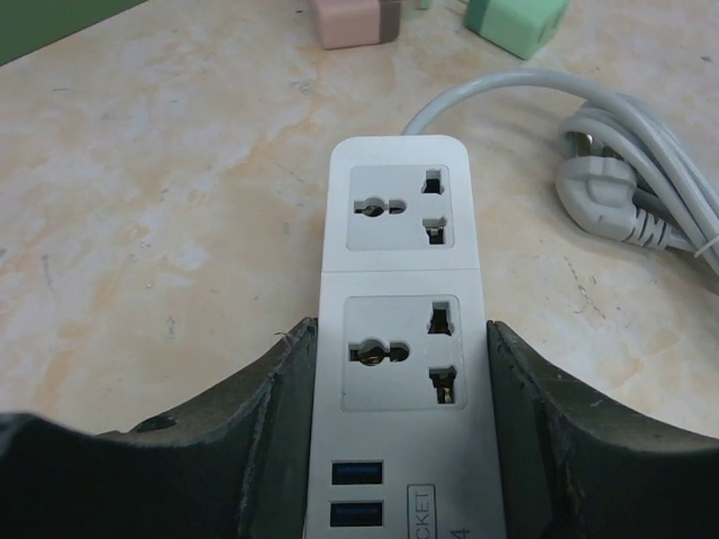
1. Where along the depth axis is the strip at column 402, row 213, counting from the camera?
About 6 inches.
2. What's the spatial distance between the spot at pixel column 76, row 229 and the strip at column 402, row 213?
About 6 inches.
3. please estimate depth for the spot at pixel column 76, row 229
About 8 inches.
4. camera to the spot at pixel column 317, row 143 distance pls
About 9 inches.
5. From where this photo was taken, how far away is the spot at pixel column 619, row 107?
About 8 inches.
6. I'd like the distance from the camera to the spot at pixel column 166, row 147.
About 9 inches.
